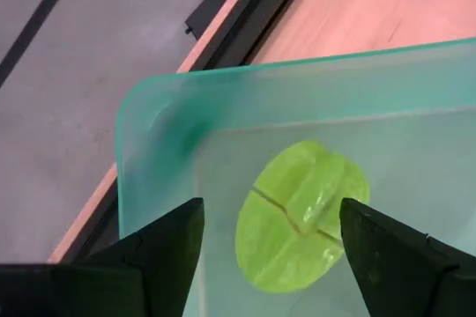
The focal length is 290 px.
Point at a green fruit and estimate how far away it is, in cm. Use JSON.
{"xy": [289, 245], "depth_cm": 11.5}
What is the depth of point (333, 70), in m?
0.105
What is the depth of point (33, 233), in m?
1.033
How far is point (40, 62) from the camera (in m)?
1.137
